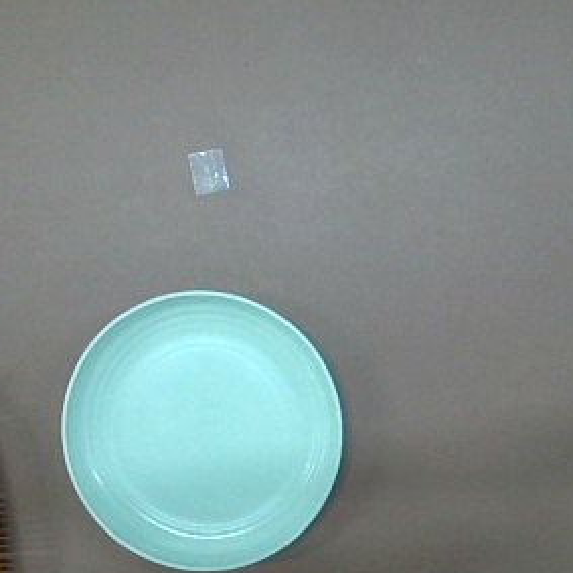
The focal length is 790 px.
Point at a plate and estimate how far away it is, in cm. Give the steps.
Position in the image: (201, 432)
Opposite edges: (102, 330), (304, 532)
Size in pixels = √((304 − 102)² + (532 − 330)²) = 286 px
Actual size ≈ 20.0 cm
Depth = focal length × actual size ÷ size in pixels = 790 × 20.0 ÷ 286 = 55.2 cm
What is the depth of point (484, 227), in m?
0.541
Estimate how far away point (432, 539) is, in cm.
56.6
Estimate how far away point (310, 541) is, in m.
0.573
